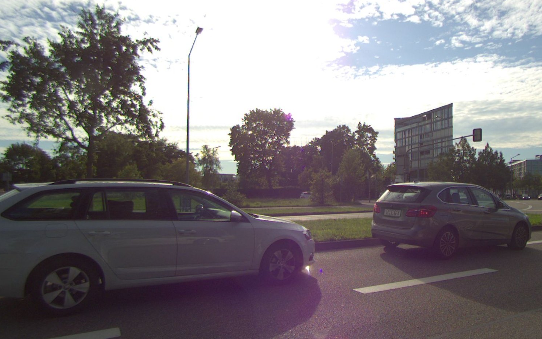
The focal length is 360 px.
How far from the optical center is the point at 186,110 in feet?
74.8

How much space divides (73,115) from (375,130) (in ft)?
211

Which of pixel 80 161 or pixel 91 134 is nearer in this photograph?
pixel 91 134

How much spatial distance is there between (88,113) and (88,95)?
1100mm

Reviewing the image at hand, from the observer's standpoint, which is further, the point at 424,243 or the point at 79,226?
the point at 424,243

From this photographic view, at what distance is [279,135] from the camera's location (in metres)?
77.9

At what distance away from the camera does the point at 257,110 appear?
8093cm

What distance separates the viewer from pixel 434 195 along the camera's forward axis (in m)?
8.51

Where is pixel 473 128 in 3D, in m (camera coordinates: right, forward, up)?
(15.80, 26.79, 3.11)

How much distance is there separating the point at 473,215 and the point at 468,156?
7765 cm

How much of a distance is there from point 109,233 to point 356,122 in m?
76.0

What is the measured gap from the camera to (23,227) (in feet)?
13.3

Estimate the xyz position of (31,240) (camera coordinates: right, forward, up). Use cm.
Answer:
(-251, 403, -73)

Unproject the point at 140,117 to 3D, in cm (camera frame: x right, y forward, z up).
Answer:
(-672, 1960, 258)

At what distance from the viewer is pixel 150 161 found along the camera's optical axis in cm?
8282

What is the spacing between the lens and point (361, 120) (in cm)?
7562

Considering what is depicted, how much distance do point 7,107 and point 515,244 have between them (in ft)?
77.5

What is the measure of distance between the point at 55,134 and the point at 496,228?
76.0ft

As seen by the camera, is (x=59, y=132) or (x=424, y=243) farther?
(x=59, y=132)

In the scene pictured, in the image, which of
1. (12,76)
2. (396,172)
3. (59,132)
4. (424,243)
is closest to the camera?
(424,243)

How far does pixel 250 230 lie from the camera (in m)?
5.08

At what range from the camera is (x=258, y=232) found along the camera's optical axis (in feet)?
16.9

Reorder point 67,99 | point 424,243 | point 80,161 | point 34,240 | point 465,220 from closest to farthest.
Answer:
point 34,240
point 424,243
point 465,220
point 67,99
point 80,161
